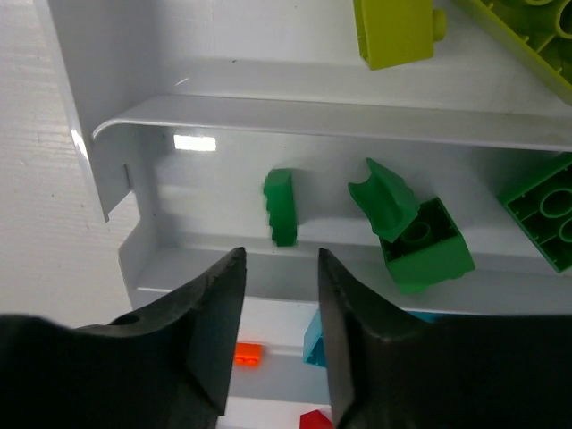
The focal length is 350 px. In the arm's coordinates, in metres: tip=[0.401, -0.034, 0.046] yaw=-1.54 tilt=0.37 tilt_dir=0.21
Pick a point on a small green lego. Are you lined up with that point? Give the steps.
Small green lego: at (281, 206)
Going straight down, the gripper lands at: (283, 238)
Gap right in the image ≈ -0.001 m
Gap up in the image ≈ 0.018 m
Image right, in the arm's axes = (cos(yaw), sin(yaw)) = (cos(-1.54), sin(-1.54)) = (0.031, -1.000)
Image up, in the arm's axes = (-sin(yaw), cos(yaw)) = (1.000, 0.031)
Move = gap right · image right + gap up · image up = -0.001 · (0.031, -1.000) + 0.018 · (1.000, 0.031) = (0.018, 0.002) m
Target = tip + move = (0.401, -0.034) + (0.018, 0.002) = (0.419, -0.032) m
Length of the move = √(0.018² + 0.002²) = 0.018 m
Lined up (within 0.02 m)? 0.018 < 0.02, so yes
